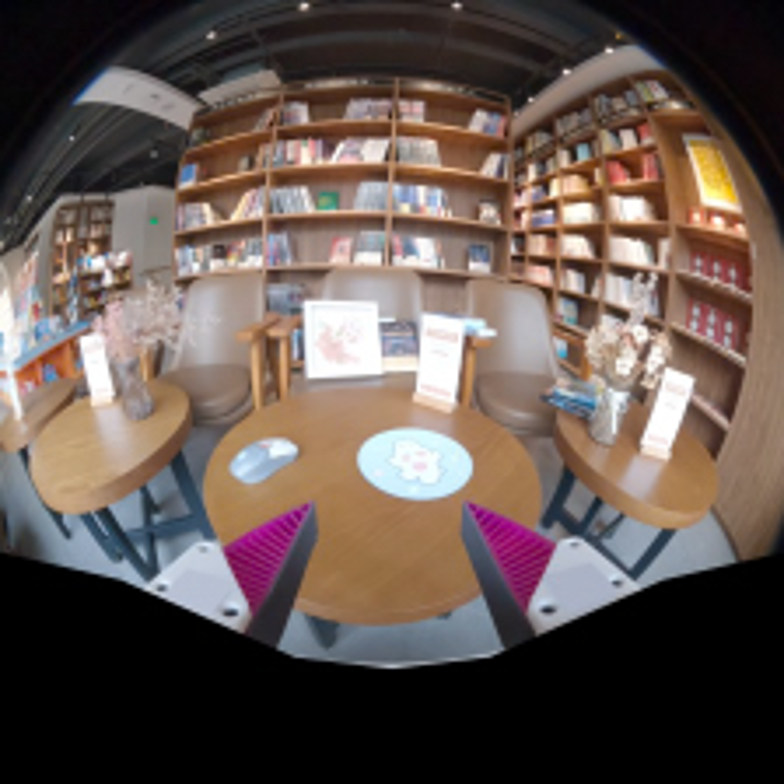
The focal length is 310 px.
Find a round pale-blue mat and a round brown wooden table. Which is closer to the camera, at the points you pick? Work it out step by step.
Round pale-blue mat: pixel (414, 470), depth ≈ 50.2 cm
Round brown wooden table: pixel (334, 414), depth ≈ 66.5 cm
Comparison: 50.2 < 66.5
Answer: round pale-blue mat
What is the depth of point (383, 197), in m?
1.76
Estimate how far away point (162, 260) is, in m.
3.98
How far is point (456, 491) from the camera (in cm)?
45.8
